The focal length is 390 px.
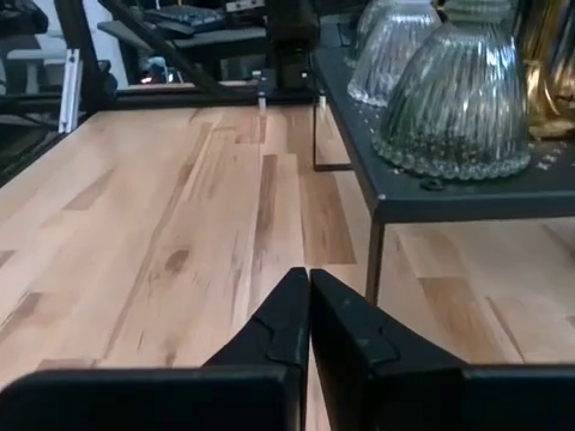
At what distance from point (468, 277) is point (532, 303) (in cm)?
4.5

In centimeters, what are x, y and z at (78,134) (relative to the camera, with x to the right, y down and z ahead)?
(-33.6, -13.0, 61.1)

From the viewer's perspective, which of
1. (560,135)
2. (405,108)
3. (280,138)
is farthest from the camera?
(280,138)

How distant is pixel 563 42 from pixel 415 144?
0.481 feet

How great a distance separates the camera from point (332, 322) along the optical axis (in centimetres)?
7.8

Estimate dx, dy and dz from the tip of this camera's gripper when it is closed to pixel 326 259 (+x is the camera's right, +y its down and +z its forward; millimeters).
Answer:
(25, 18, 223)

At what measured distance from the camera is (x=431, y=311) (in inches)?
11.05

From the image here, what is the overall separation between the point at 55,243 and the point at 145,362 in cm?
18.5

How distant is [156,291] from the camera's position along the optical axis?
304 millimetres

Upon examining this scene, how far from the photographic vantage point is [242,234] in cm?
36.8

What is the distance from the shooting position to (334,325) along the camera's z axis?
0.077m

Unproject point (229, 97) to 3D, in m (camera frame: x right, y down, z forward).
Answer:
(-0.107, -0.216, 0.709)

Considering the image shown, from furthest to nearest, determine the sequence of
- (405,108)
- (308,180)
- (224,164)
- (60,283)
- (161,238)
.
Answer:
(224,164) → (308,180) → (161,238) → (60,283) → (405,108)

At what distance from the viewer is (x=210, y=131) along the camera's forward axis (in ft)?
1.979

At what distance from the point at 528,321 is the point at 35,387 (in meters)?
0.310

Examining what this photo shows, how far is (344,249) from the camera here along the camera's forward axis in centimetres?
34.3

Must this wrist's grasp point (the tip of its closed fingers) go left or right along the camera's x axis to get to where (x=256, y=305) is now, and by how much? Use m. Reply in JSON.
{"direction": "left", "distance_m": 0.030}

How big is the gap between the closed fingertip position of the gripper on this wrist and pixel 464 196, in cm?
7.7

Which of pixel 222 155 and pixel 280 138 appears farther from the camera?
pixel 280 138

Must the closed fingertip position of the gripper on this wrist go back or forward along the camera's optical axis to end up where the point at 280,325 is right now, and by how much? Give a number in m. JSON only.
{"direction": "back", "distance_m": 0.039}

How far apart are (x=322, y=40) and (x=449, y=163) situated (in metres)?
0.572

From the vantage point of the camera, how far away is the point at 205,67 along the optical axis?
41.97 inches

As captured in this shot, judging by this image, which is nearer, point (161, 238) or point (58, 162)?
point (161, 238)

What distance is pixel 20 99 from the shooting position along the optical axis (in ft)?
2.369

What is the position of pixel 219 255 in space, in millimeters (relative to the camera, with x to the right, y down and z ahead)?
(-60, 35, 340)

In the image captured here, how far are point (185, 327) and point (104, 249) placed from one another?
5.22 inches
